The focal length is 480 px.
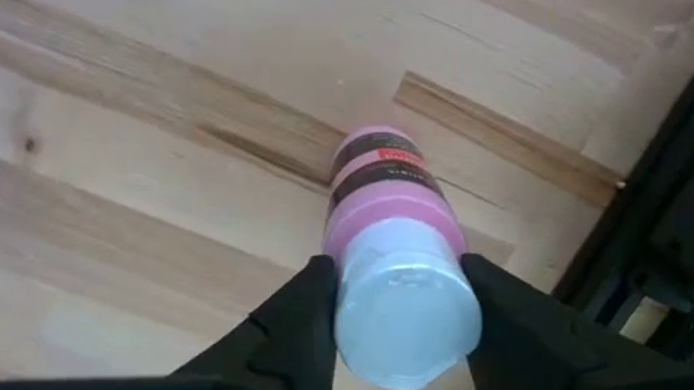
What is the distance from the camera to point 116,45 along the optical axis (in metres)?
0.16

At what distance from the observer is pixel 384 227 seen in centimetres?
10.1

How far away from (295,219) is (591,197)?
116 mm

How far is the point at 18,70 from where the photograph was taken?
0.542 feet

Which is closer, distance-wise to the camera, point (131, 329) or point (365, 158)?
point (365, 158)

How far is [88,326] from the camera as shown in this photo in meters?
0.20

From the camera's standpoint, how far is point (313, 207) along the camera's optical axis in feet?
0.61

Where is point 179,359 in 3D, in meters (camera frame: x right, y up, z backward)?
(-0.071, -0.069, -0.206)

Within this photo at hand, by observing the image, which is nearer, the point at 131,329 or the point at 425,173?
the point at 425,173

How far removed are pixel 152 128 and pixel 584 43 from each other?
15.5 centimetres

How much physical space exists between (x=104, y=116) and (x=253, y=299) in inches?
3.46

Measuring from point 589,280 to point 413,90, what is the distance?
0.328 feet

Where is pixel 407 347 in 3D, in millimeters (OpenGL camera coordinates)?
(11, -28, -88)

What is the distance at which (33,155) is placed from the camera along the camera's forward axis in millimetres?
175

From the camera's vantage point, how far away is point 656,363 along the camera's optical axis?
0.194 ft

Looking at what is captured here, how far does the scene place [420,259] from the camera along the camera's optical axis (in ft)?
0.28

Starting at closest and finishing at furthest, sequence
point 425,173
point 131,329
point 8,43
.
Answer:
point 425,173 < point 8,43 < point 131,329

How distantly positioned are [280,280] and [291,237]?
0.02 m

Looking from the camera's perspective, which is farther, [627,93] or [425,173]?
[627,93]

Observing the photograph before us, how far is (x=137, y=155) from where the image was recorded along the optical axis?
0.578ft

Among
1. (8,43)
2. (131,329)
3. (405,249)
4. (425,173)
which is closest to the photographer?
(405,249)

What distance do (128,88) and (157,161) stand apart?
0.088 feet

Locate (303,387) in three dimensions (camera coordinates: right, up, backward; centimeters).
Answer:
(-0.6, -2.7, -6.9)
